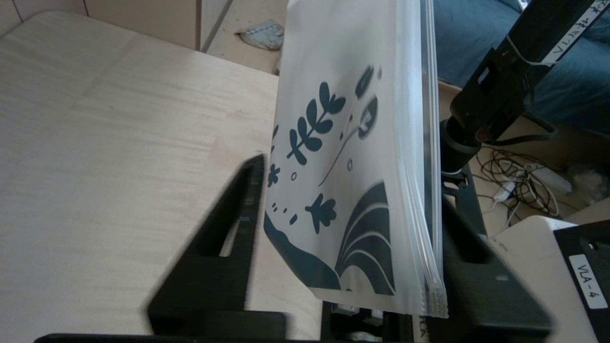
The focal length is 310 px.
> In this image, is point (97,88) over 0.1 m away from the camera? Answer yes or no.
yes
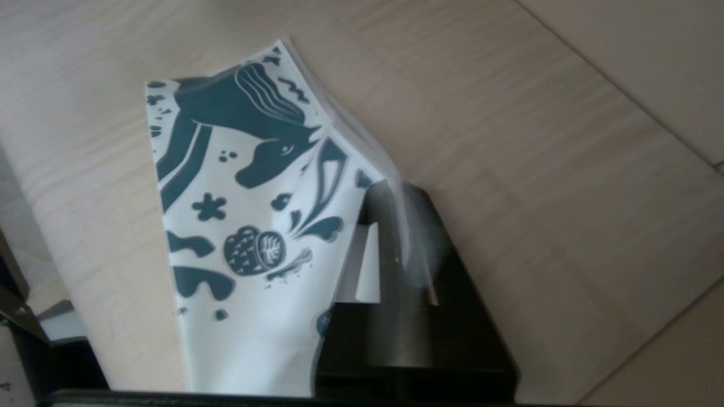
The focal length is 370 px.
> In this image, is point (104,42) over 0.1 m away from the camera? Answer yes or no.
yes
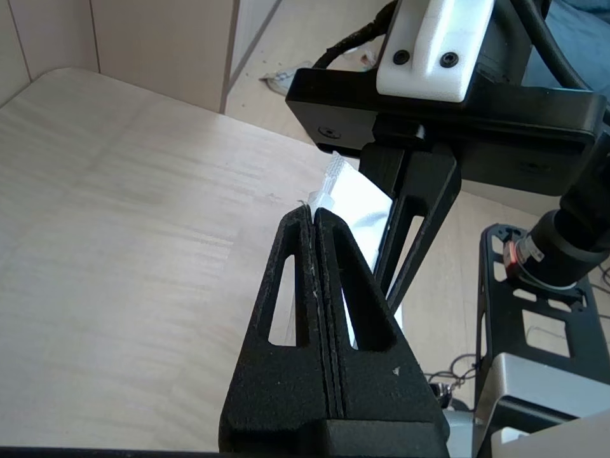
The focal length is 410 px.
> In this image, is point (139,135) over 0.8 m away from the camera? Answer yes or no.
no
